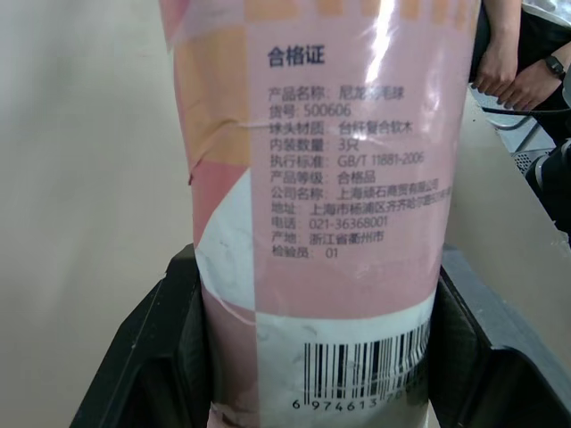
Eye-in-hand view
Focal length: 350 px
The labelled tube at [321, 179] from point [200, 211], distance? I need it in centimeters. 2.3 cm
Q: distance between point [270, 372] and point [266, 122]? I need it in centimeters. 4.2 cm
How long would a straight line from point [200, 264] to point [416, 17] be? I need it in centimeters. 5.6 cm
